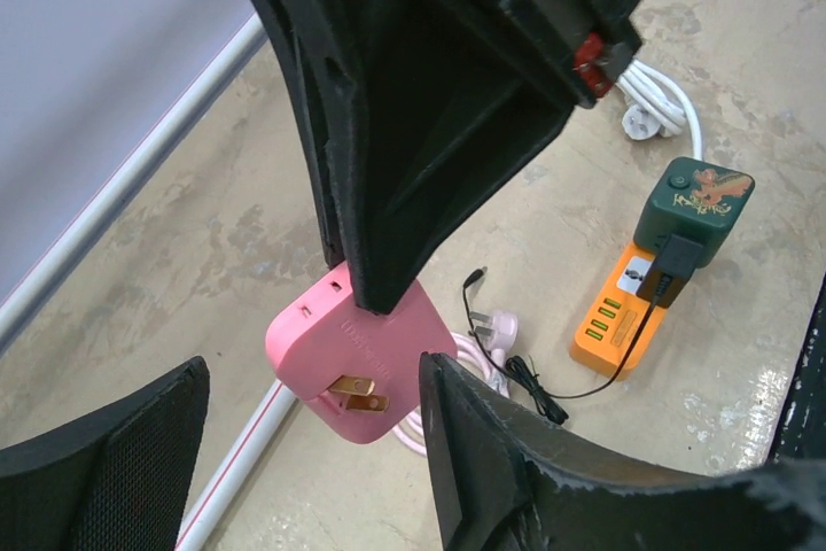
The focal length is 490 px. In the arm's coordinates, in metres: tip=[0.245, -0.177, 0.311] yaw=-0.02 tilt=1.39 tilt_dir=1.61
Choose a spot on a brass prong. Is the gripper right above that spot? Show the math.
Brass prong: pixel (348, 385)
Spot straight below the gripper: (337, 379)
Error right in the image ≈ 0.002 m
Error up in the image ≈ 0.000 m
Image right, in the arm's axes = (cos(yaw), sin(yaw)) = (cos(-0.02), sin(-0.02)) = (1.000, -0.020)
Image up, in the arm's axes = (-sin(yaw), cos(yaw)) = (0.020, 1.000)
Move = error right * image right + error up * image up = 0.002 * (1.000, -0.020) + 0.000 * (0.020, 1.000) = (0.002, 0.000) m
Goal = tip + move = (0.245, -0.177) + (0.002, 0.000) = (0.247, -0.177) m
Length of the move = sqrt(0.002^2 + 0.000^2) = 0.002 m
Lined up (within 0.02 m)? 0.002 < 0.02, so yes
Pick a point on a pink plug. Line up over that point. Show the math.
Pink plug: pixel (344, 352)
Spot straight below the gripper: (337, 379)
Error right in the image ≈ 0.004 m
Error up in the image ≈ 0.007 m
Image right, in the arm's axes = (cos(yaw), sin(yaw)) = (cos(-0.02), sin(-0.02)) = (1.000, -0.020)
Image up, in the arm's axes = (-sin(yaw), cos(yaw)) = (0.020, 1.000)
Move = error right * image right + error up * image up = 0.004 * (1.000, -0.020) + 0.007 * (0.020, 1.000) = (0.004, 0.007) m
Goal = tip + move = (0.245, -0.177) + (0.004, 0.007) = (0.249, -0.170) m
Length of the move = sqrt(0.004^2 + 0.007^2) = 0.008 m
Lined up before the move (within 0.02 m)? 0.008 < 0.02, so yes
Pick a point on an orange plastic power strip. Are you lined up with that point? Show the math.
Orange plastic power strip: pixel (608, 327)
Spot straight below the gripper: (337, 379)
Error right in the image ≈ 0.145 m
Error up in the image ≈ 0.111 m
Image right, in the arm's axes = (cos(yaw), sin(yaw)) = (cos(-0.02), sin(-0.02)) = (1.000, -0.020)
Image up, in the arm's axes = (-sin(yaw), cos(yaw)) = (0.020, 1.000)
Move = error right * image right + error up * image up = 0.145 * (1.000, -0.020) + 0.111 * (0.020, 1.000) = (0.147, 0.108) m
Goal = tip + move = (0.245, -0.177) + (0.147, 0.108) = (0.392, -0.069) m
Length of the move = sqrt(0.147^2 + 0.108^2) = 0.182 m
Lined up (within 0.02 m)? 0.182 >= 0.02, so no
